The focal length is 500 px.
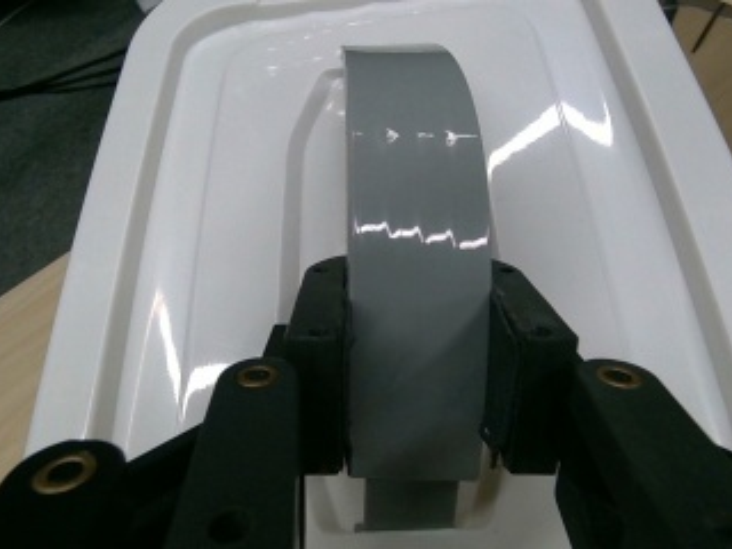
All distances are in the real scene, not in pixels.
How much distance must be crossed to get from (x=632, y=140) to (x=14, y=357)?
421 mm

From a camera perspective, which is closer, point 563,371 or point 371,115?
point 563,371

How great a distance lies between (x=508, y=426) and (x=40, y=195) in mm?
1489

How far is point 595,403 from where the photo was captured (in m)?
0.066

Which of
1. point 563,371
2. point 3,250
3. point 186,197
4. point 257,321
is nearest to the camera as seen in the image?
point 563,371

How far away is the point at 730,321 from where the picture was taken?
119 mm

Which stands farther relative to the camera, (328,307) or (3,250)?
(3,250)

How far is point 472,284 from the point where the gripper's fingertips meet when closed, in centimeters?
2.6

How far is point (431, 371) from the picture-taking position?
9.0 cm

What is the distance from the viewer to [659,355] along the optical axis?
0.125 m

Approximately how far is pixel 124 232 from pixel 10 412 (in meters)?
0.282

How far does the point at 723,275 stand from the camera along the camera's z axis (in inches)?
5.03

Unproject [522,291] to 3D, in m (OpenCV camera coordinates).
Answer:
(0.029, 0.003, 0.091)

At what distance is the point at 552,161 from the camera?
0.549 ft

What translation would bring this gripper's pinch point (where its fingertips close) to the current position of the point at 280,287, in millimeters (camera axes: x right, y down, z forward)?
(-37, -4, 44)

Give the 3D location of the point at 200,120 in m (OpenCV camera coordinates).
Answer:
(-0.063, -0.059, 0.190)

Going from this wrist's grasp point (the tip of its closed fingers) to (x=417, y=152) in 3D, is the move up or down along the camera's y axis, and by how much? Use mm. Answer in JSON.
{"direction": "up", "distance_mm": 31}

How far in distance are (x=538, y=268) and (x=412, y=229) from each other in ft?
0.228

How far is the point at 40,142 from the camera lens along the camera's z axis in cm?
135.2

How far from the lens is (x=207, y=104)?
0.634 ft

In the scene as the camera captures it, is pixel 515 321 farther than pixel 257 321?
No

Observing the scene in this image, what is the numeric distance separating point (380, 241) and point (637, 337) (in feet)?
0.269

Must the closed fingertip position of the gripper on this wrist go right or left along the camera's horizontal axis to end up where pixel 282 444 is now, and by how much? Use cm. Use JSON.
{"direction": "left", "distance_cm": 2.0}

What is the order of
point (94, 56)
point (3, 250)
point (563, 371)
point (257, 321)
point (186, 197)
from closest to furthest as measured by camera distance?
point (563, 371)
point (257, 321)
point (186, 197)
point (3, 250)
point (94, 56)

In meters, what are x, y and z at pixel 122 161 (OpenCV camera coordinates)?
(-0.086, -0.040, 0.175)

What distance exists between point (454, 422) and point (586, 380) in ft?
0.094

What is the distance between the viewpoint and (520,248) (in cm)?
15.1
